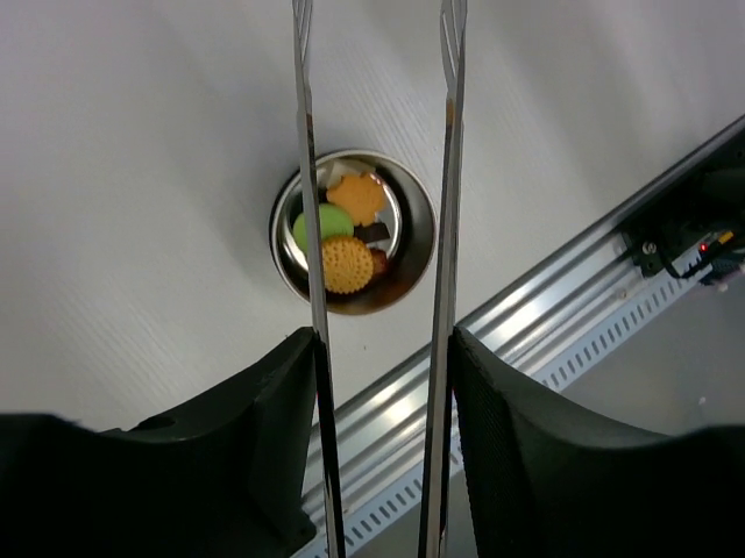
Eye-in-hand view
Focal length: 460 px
Distance between end-effector fingertips and the bright green round biscuit @ column 334, row 220?
(A) 11 centimetres
(B) 20 centimetres
=> B
right of the claw: the yellow biscuit @ column 347, row 258?
(A) No
(B) Yes
=> A
The yellow biscuit @ column 347, row 258 — how far ahead of the fingertips along the approach axis?
(A) 57 centimetres
(B) 29 centimetres
(C) 15 centimetres
(D) 8 centimetres
=> C
